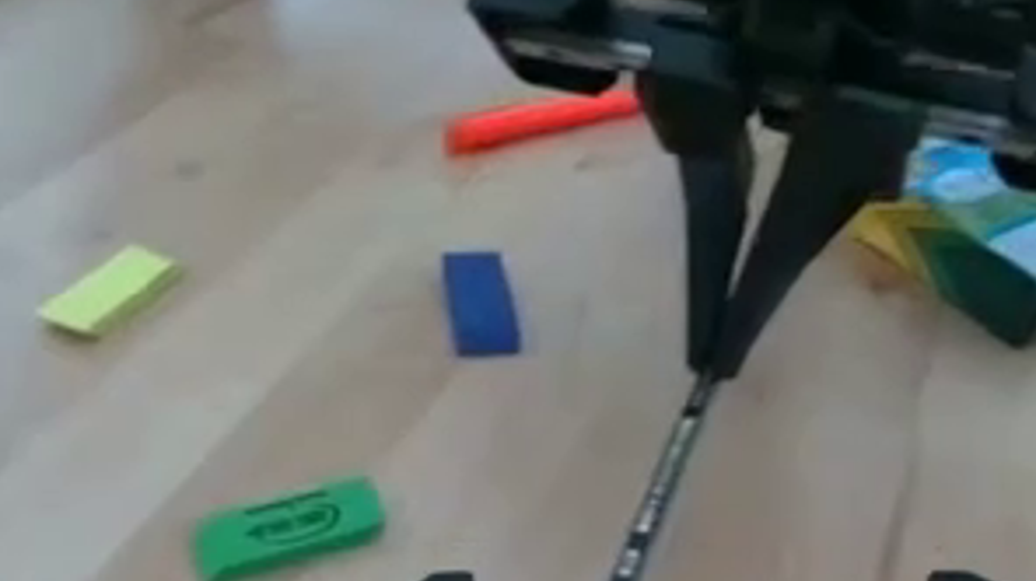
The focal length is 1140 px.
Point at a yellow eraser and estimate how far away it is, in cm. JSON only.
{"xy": [117, 292], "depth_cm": 36.3}
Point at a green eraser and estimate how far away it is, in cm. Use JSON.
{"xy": [250, 540], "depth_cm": 29.0}
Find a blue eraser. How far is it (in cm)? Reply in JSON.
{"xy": [481, 313], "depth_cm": 37.1}
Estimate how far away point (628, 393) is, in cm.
35.5
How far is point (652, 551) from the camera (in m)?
0.307
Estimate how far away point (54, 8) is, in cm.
53.6
